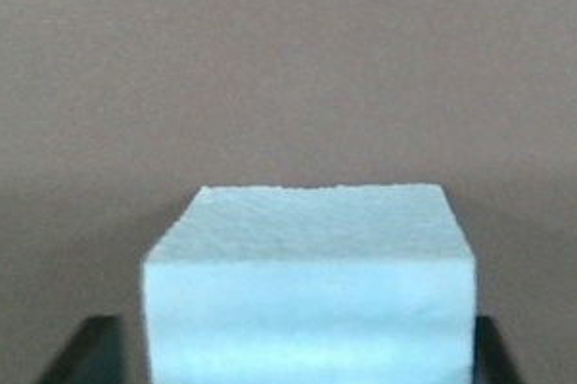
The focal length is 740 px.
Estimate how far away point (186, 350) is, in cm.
12.8
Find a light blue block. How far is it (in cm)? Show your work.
Location: (311, 312)
Opposite edges: (150, 367), (470, 367)
Size in pixels = 470 − 150 = 320 px
Real size ≈ 5.6 cm
Distance from the camera = focal length × real size ÷ size in pixels = 740 × 5.6 ÷ 320 = 12.9 cm
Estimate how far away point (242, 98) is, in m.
0.182
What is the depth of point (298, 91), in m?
0.182
